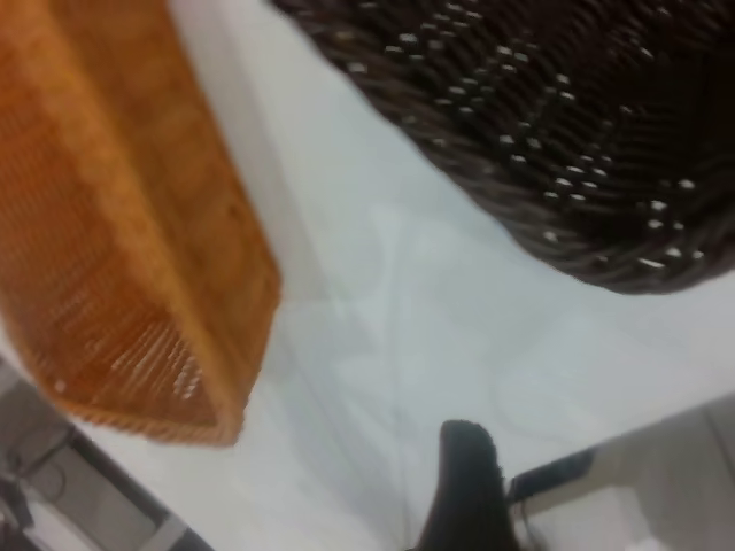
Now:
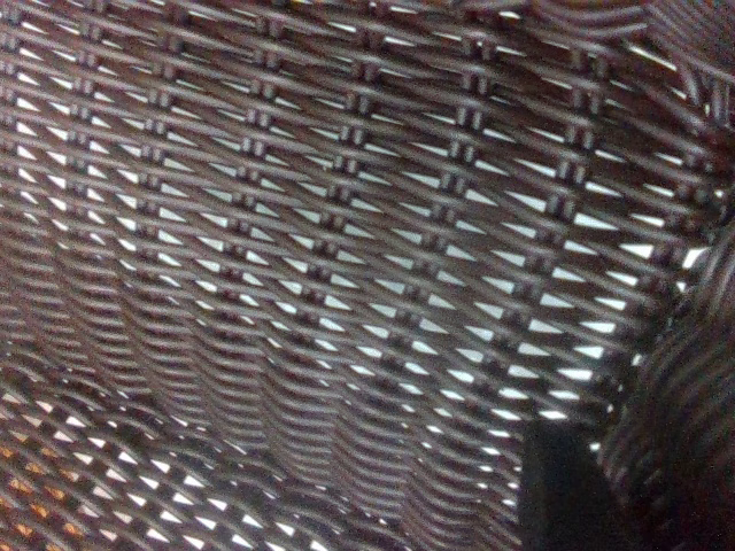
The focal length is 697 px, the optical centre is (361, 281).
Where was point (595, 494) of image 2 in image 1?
on the gripper
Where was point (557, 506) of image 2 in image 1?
on the gripper
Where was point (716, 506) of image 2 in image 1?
on the gripper
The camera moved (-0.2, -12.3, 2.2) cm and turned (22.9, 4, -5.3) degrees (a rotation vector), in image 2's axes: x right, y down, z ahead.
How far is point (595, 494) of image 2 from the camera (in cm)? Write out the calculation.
In image 1: it moves with the camera, so can't triangulate
Depth by eye: about 9.8 cm
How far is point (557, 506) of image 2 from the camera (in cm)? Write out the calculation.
In image 1: it moves with the camera, so can't triangulate
Depth by eye: about 9.6 cm
